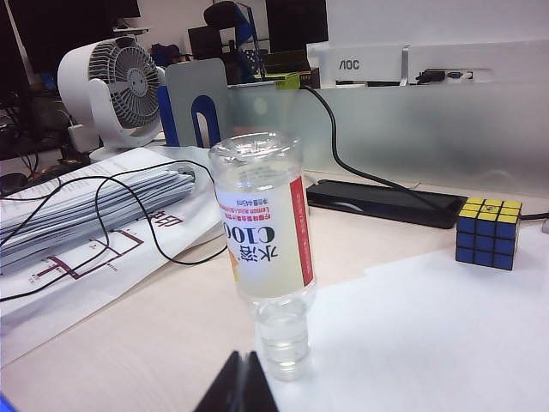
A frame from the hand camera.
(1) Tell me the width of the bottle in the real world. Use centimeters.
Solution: About 6 cm across.
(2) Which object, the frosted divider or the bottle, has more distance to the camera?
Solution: the frosted divider
